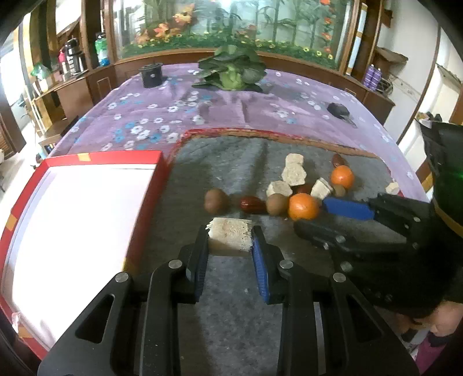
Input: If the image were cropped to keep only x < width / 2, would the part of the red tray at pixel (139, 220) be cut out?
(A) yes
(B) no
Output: B
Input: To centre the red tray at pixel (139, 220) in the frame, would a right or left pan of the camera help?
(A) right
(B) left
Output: B
